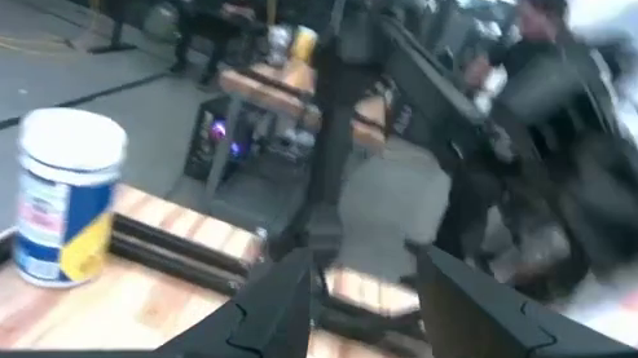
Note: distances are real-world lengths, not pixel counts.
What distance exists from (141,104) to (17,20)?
199.1cm

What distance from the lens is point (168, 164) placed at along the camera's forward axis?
274.5 cm

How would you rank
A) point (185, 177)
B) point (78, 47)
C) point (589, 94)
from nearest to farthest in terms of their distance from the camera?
1. point (589, 94)
2. point (185, 177)
3. point (78, 47)

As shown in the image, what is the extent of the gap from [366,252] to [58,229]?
6.878 ft

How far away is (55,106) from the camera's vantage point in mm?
2967

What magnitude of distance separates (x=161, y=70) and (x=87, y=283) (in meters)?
4.312

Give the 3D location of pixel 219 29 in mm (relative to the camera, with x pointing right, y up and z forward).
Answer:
(-1006, 1518, 4304)

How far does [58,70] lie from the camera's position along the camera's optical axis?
3.561m

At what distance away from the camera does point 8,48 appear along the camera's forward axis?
3605 millimetres

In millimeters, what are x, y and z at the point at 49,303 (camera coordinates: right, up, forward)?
(-338, -156, 529)

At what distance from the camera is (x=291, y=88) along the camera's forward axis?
2009mm

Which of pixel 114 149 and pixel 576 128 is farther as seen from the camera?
pixel 114 149

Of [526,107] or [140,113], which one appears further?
[140,113]

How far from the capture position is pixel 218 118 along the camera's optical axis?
2.518 meters

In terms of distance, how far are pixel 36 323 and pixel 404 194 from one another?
3205 mm

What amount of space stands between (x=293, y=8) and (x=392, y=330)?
421.1 cm

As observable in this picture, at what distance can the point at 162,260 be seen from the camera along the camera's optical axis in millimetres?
650

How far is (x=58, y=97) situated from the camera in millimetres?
3110

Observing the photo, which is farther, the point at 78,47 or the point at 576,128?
the point at 78,47

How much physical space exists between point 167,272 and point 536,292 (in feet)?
1.768

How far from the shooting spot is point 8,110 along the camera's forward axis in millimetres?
2701

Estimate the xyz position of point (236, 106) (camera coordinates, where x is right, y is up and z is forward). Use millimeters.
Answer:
(-368, 322, 1890)

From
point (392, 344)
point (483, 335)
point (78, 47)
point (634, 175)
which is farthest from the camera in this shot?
point (78, 47)
